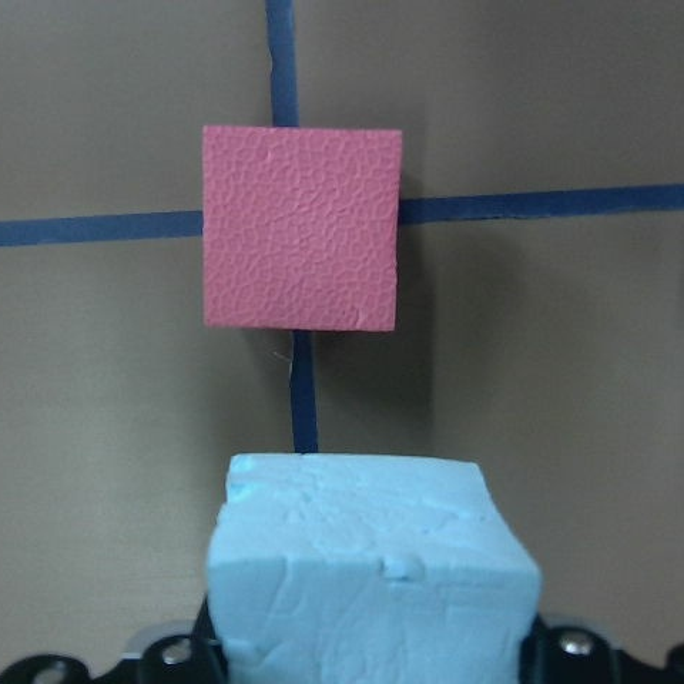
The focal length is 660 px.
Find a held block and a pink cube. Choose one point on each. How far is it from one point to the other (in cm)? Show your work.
Held block: pixel (372, 572), depth: about 11.9 cm
Pink cube: pixel (301, 230), depth: about 19.8 cm
Difference across the image: about 7.6 cm
Depth difference = 19.8 - 11.9 = 7.9 cm
Distance = sqrt(difference across the image^2 + depth difference^2) = sqrt(7.6^2 + 7.9^2) = 11.0 cm
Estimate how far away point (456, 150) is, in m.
0.253
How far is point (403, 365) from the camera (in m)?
0.265
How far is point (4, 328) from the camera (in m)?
0.266
